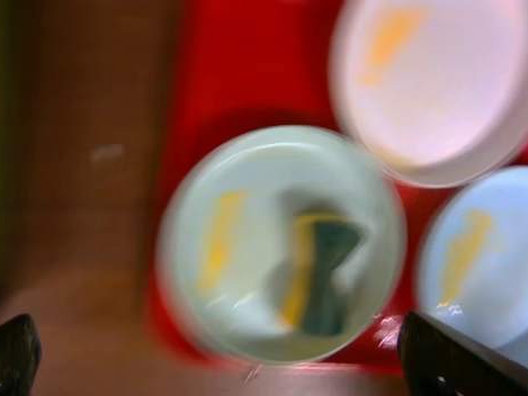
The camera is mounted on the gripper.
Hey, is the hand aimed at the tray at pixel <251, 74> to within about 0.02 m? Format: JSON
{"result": false}
